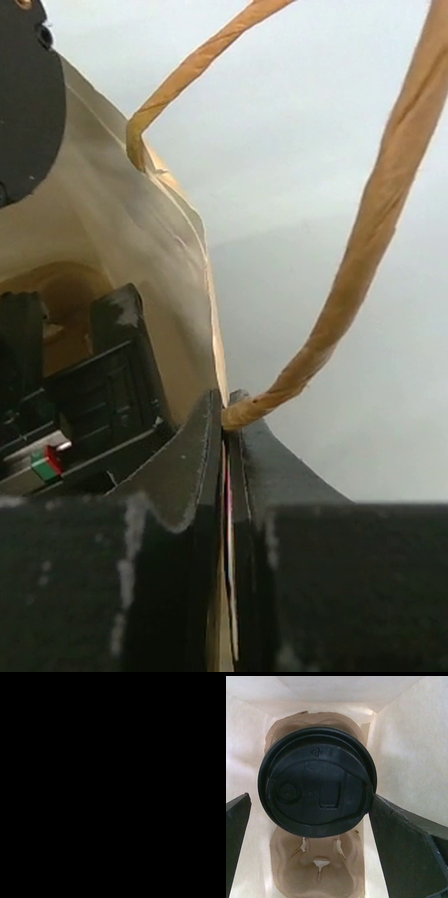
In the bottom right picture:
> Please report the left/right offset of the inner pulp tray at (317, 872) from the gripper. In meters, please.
It's 0.011 meters to the right.
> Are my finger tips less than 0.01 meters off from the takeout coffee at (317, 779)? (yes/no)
no
